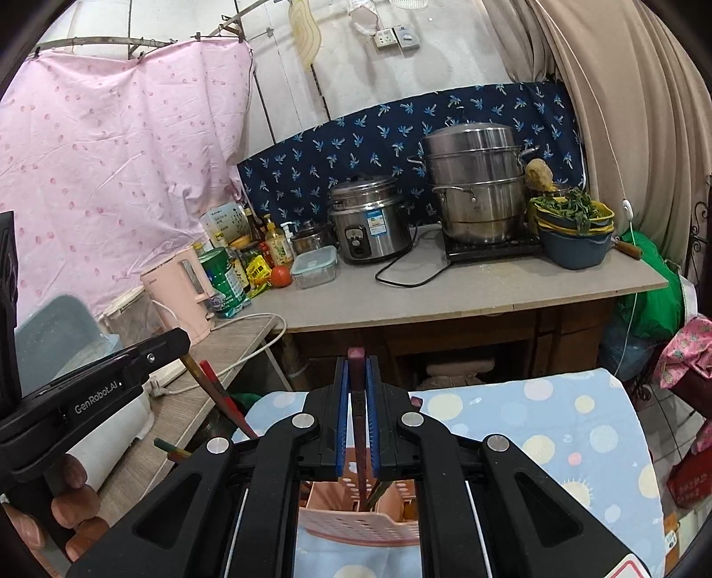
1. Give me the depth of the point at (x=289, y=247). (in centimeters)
106.8
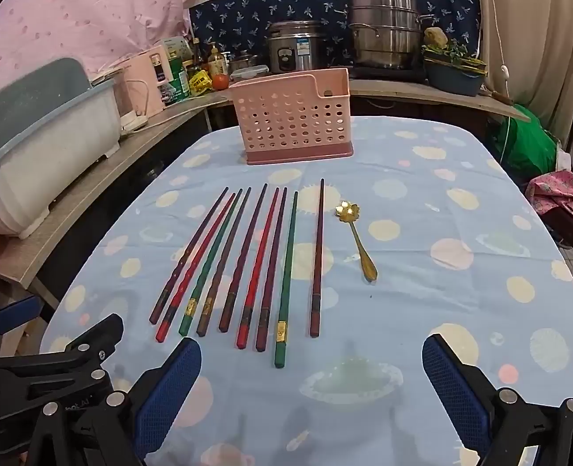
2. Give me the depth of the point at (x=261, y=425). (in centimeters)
16.0
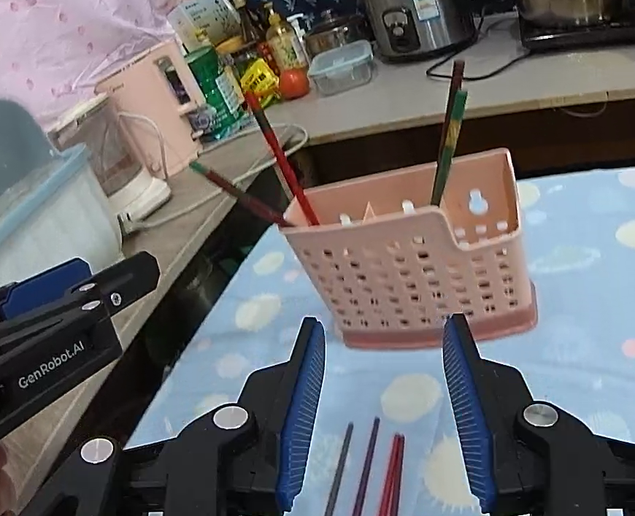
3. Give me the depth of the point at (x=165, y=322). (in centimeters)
81.0
